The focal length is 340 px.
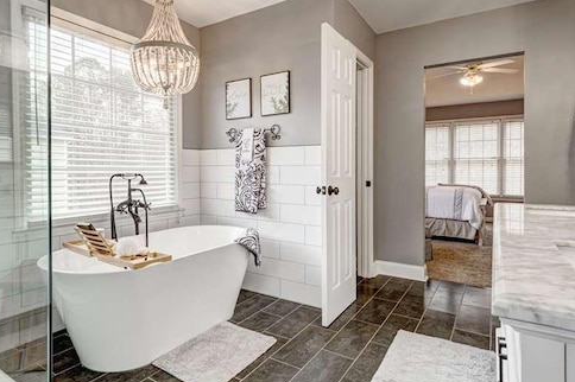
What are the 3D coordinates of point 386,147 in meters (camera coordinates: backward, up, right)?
(-3.83, 0.48, 1.05)

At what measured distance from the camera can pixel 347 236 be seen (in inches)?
117

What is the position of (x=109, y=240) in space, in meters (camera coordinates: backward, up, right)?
(-2.44, -0.36, -1.31)

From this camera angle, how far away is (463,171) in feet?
25.4

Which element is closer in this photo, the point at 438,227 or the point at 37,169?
the point at 37,169

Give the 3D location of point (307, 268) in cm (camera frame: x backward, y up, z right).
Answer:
(-296, -65, 15)

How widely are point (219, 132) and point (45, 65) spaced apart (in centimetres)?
179

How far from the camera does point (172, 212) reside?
3113mm

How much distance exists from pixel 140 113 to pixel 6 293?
5.40 feet

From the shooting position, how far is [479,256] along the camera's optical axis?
4.65 metres

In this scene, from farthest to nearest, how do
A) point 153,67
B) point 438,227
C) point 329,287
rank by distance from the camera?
point 438,227
point 329,287
point 153,67

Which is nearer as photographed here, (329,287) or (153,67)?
(153,67)

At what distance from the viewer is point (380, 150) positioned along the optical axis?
152 inches

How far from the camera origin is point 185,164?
3.28m

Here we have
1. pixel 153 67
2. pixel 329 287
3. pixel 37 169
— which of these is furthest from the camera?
pixel 329 287

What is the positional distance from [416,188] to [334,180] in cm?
138

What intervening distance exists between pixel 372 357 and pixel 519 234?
1325mm

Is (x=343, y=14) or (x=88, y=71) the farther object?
(x=343, y=14)

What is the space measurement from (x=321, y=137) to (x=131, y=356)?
192 cm

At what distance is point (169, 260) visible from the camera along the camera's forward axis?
2009mm

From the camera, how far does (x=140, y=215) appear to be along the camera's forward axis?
2.80 meters

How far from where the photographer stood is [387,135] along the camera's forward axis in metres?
3.80

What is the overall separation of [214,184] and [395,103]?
209 cm
